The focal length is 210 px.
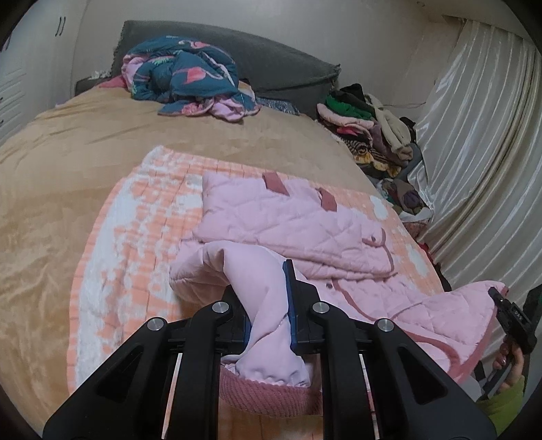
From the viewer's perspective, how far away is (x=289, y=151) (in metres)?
0.93

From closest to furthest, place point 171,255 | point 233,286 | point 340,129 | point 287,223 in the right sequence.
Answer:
1. point 233,286
2. point 171,255
3. point 287,223
4. point 340,129

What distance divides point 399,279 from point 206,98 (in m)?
1.10

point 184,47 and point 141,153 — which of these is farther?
point 184,47

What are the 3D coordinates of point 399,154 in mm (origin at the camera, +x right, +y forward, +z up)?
(1133, 1551, 573)

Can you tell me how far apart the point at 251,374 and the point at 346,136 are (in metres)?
1.79

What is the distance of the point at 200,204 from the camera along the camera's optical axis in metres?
0.46

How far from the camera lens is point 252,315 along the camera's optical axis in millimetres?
79

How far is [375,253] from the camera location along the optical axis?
0.45 metres

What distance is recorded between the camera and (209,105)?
91.9 cm

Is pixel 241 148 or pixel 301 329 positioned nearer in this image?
pixel 301 329

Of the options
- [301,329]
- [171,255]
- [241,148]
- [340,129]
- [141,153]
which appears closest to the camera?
[301,329]

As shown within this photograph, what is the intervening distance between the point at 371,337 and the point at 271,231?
1.021 feet

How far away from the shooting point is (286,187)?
0.59 metres

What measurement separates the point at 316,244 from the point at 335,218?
4.69 inches

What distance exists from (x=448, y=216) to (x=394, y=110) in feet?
4.33

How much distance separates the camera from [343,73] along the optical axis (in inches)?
68.12

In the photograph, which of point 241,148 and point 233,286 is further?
point 241,148

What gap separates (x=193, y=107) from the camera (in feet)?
2.92

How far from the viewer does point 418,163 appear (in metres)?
1.60

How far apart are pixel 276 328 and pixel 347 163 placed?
118.1 centimetres

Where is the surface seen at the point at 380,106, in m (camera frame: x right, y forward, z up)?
(1.074, 1.639, 1.105)

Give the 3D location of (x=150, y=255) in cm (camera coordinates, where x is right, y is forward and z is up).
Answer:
(-20.8, 32.0, -6.3)
